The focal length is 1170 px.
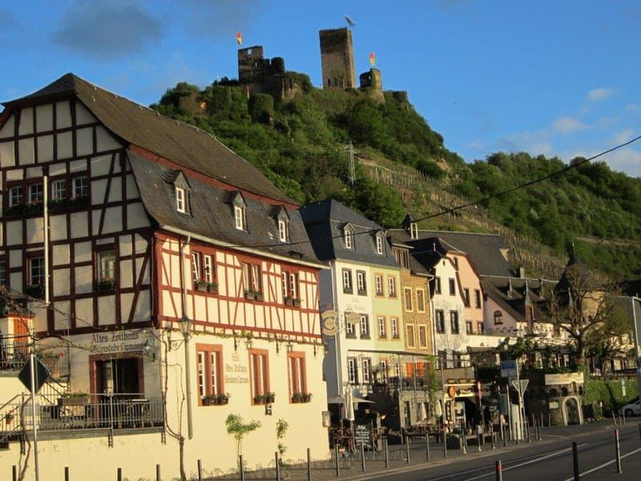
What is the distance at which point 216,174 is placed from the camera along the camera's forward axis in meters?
40.8

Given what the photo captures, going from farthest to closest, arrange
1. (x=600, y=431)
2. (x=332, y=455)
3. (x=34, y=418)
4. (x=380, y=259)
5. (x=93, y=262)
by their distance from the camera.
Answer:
1. (x=380, y=259)
2. (x=600, y=431)
3. (x=332, y=455)
4. (x=93, y=262)
5. (x=34, y=418)

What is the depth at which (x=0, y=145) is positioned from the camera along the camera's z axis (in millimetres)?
37469

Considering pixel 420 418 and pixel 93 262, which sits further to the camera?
pixel 420 418

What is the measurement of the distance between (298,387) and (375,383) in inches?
759

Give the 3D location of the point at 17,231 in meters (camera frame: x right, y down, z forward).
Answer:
(-9.50, -0.29, 36.62)

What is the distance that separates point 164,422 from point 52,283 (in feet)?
19.4

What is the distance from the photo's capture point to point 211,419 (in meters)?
35.7

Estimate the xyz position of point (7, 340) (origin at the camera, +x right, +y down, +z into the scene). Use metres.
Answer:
(-9.35, 2.98, 34.91)

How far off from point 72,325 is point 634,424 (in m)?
34.8

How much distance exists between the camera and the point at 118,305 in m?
34.5

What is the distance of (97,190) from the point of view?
3566cm

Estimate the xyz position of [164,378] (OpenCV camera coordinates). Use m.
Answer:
(-4.48, 3.97, 33.56)

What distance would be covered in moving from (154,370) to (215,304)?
14.1 ft

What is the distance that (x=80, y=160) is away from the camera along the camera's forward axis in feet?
119

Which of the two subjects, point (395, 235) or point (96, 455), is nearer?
point (96, 455)

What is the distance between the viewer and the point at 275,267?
41781 millimetres

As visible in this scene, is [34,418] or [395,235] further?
[395,235]

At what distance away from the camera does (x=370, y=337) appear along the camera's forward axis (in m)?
63.9

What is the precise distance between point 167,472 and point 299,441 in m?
9.23

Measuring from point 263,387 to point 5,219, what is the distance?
10.1m

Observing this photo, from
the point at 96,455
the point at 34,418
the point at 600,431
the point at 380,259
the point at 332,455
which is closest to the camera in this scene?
the point at 34,418

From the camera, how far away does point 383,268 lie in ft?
218
